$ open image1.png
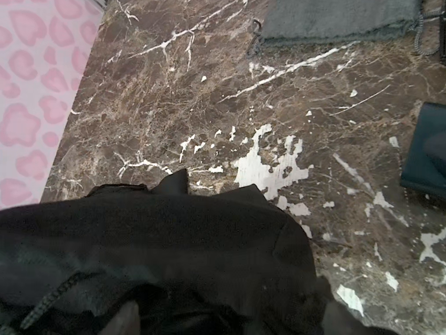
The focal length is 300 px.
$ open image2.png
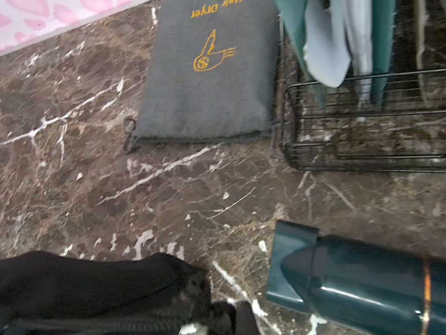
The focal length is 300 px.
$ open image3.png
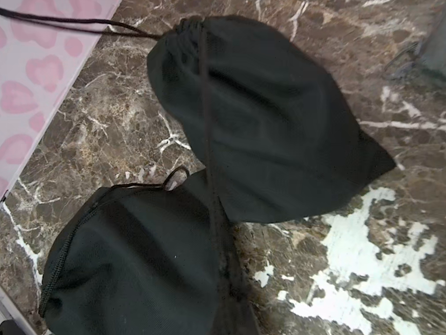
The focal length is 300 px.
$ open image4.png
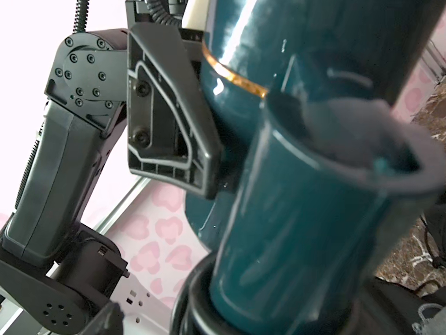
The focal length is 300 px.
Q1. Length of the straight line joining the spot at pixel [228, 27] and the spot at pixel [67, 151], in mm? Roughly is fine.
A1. roughly 230 millimeters

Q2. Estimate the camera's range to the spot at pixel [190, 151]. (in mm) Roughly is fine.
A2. roughly 95 millimeters

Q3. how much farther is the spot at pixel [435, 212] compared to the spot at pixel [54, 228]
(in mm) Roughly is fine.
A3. roughly 116 millimeters

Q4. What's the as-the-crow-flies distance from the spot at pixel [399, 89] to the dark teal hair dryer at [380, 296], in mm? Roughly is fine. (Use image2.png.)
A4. roughly 204 millimeters

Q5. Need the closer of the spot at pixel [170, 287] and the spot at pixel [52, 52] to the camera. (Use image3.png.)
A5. the spot at pixel [170, 287]

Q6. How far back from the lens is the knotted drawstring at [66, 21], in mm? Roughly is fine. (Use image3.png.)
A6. roughly 524 millimeters

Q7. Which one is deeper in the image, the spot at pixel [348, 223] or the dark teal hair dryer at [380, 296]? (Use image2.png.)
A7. the spot at pixel [348, 223]

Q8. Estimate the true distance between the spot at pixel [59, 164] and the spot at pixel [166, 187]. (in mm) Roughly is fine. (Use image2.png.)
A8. roughly 197 millimeters

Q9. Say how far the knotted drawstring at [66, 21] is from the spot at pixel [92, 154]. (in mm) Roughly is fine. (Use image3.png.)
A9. roughly 259 millimeters

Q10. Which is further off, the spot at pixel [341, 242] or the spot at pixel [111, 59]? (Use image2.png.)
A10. the spot at pixel [111, 59]

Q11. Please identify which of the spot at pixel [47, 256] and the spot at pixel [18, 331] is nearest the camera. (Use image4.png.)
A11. the spot at pixel [47, 256]

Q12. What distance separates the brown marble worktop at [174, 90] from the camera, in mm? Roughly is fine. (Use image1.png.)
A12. roughly 491 millimeters

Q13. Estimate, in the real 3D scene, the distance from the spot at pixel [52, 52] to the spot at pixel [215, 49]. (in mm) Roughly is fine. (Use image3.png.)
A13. roughly 431 millimeters

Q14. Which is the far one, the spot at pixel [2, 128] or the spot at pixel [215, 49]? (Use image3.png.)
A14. the spot at pixel [2, 128]

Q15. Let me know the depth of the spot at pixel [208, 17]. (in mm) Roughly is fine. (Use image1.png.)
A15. roughly 502 millimeters

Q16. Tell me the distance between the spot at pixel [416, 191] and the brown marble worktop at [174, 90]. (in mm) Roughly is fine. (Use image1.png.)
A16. roughly 369 millimeters

